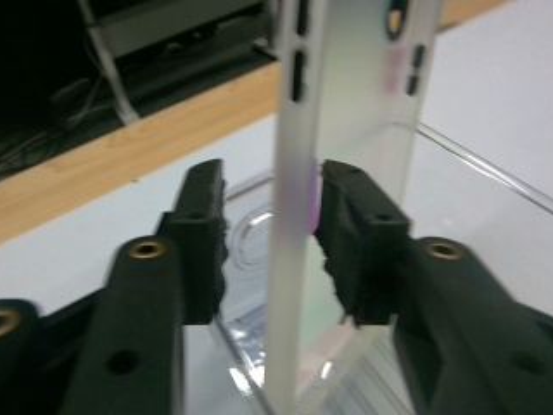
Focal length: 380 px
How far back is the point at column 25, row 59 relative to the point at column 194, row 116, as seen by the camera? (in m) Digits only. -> 0.828
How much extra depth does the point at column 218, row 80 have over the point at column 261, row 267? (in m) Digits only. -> 1.400
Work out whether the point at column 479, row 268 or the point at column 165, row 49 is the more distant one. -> point at column 165, row 49
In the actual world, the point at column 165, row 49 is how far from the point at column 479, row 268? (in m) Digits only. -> 1.918
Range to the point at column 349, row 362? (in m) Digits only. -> 0.153
